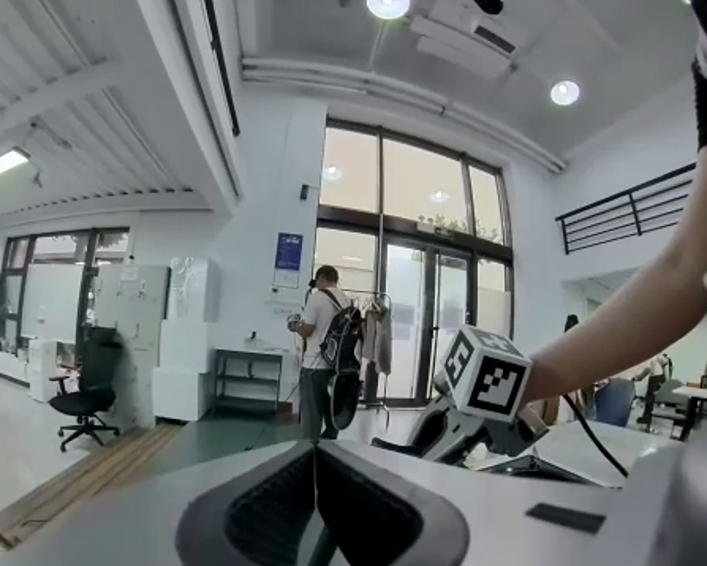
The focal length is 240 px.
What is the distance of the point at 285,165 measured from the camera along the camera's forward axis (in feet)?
9.684

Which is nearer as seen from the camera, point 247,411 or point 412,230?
point 247,411

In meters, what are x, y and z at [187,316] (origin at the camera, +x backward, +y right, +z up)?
(-1.954, -1.594, -0.286)

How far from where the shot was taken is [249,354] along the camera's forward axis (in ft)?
7.343

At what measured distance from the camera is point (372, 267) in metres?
3.271

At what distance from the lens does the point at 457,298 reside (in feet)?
11.734

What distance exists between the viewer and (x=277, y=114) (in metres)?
3.070

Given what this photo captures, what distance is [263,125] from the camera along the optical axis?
2.975 metres

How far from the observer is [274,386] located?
2.351 m

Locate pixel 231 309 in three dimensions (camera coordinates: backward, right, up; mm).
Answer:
(-2409, -1337, -262)

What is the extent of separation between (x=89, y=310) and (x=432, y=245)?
4926 millimetres

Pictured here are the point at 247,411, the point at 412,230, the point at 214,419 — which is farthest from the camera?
the point at 412,230

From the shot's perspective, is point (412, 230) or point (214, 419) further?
point (412, 230)

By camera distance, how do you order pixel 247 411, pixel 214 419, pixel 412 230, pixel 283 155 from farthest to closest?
pixel 412 230
pixel 283 155
pixel 247 411
pixel 214 419

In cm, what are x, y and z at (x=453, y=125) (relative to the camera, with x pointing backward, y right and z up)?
(-375.9, 172.0, 266.9)

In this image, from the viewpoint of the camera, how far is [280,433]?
1807 millimetres

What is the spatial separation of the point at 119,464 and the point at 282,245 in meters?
2.622

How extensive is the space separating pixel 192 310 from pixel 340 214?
2.191 meters

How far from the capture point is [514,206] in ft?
13.223

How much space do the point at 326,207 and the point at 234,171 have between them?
1265 mm

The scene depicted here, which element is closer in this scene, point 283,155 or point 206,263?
point 206,263

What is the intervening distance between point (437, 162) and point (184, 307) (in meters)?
4.327

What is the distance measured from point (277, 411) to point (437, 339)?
238.7 centimetres
